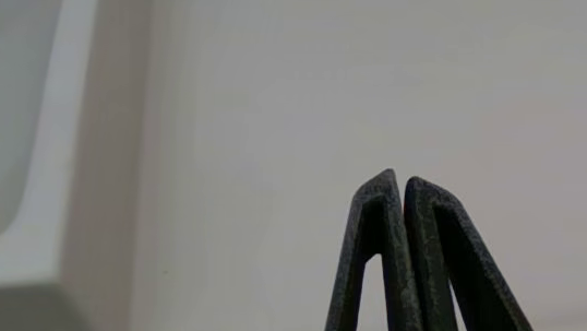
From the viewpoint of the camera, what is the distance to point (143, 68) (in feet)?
1.129

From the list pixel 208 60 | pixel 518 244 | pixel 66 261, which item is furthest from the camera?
pixel 208 60

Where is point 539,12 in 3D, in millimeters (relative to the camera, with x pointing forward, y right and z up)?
(353, 125, 77)

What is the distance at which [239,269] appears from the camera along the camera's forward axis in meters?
0.271

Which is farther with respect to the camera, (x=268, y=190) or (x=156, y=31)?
(x=156, y=31)

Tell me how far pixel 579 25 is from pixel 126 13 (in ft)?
0.715

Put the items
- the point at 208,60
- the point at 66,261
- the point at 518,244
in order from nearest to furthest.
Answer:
the point at 66,261 < the point at 518,244 < the point at 208,60

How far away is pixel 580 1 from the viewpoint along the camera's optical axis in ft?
1.171

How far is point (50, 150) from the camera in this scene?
0.247 m

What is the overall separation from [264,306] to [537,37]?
192 millimetres

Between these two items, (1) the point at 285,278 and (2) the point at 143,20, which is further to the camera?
(2) the point at 143,20

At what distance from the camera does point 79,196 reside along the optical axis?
0.241 meters

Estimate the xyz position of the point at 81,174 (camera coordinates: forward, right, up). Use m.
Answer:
(0.247, -0.072, -0.004)

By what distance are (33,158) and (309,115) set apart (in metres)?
0.125

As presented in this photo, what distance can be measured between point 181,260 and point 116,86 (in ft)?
0.263

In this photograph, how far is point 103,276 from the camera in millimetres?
245

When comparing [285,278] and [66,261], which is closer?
[66,261]

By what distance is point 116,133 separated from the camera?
0.291 metres

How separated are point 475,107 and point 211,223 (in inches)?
5.06

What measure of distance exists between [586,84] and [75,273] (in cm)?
23.5

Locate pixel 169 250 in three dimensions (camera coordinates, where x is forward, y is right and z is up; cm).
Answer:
(28.0, -4.8, -3.4)

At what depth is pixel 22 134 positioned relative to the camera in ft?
1.224

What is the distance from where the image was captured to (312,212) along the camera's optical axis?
285 mm
